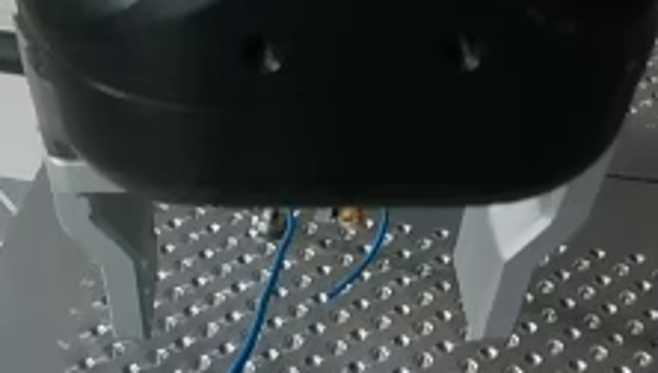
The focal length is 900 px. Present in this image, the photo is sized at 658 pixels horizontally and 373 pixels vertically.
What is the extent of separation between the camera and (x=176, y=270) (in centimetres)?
44.0

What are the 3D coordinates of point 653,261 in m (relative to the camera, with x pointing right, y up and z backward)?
(0.168, -0.040, -0.488)

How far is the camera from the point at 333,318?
1.419 feet

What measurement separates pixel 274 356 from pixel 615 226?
0.694 feet

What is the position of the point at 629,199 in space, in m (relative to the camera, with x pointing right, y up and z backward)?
(0.168, -0.008, -0.528)

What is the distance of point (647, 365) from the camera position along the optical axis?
1.421 feet

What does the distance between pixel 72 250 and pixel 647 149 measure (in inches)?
13.64

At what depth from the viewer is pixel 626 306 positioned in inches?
18.13

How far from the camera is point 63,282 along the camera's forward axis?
42.6 centimetres

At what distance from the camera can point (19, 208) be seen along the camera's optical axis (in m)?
0.49

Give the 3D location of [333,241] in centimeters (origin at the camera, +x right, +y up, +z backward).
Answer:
(0.2, -2.9, -47.2)

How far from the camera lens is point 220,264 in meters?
0.45

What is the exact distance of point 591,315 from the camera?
1.485ft

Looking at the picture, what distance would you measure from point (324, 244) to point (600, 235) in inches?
5.90

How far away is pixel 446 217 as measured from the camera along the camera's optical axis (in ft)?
1.62
